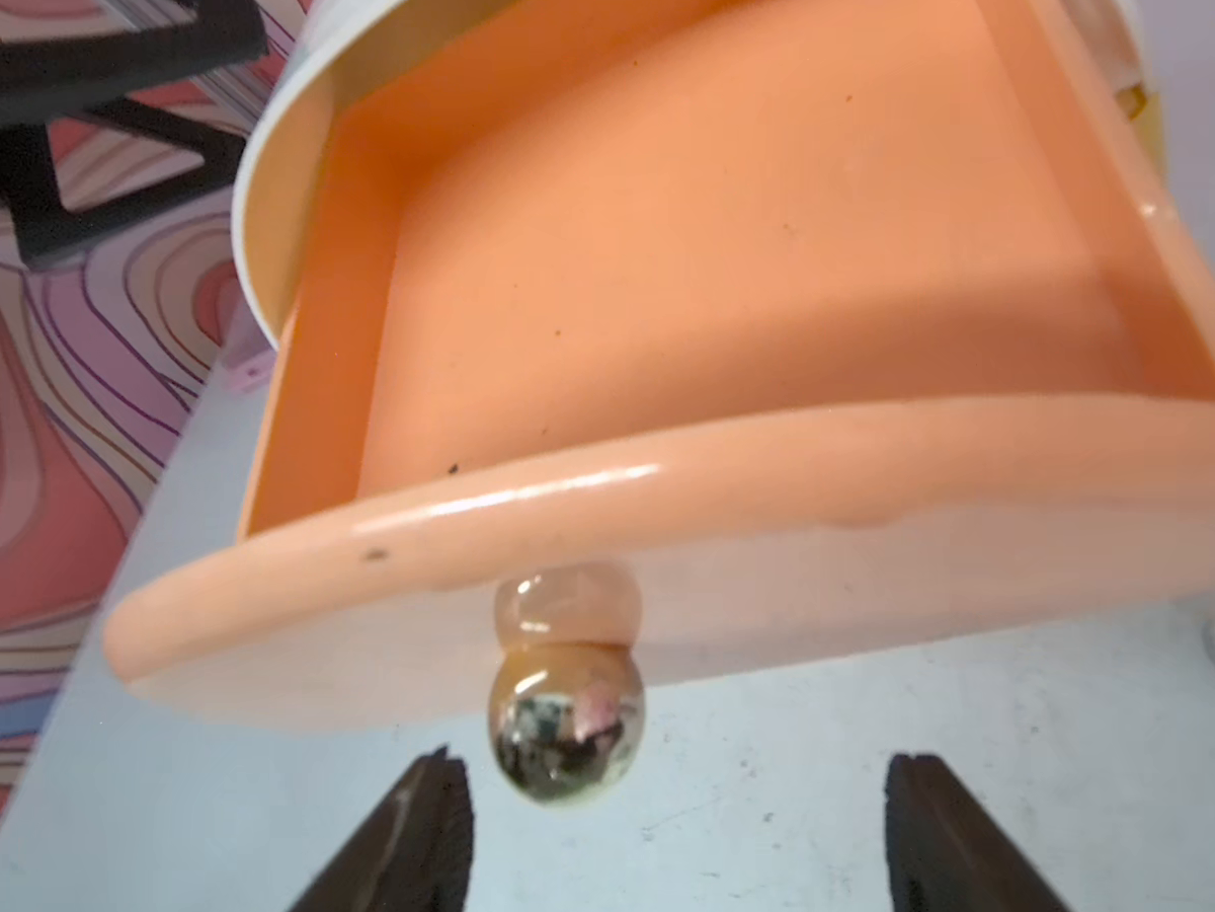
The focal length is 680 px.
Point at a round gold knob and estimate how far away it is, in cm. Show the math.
Pixel: (564, 709)
Opposite edges: (489, 724), (643, 724)
Apparent size = 643 - 489 = 154 px
Physical size ≈ 2.2 cm
Depth = focal length · physical size / apparent size = 680 · 2.2 / 154 = 9.7 cm
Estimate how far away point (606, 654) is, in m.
0.099
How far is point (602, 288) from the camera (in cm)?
16.4
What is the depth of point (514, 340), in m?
0.172
